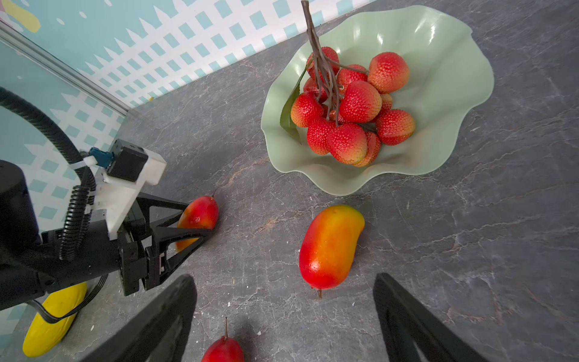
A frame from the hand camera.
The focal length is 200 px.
Q: Determine whether the mango near <330, 240> is wider than 0.11 m.
A: No
Q: Pick the nearer of the yellow curved fruit near <45, 335> and the pale green fruit bowl.
A: The pale green fruit bowl
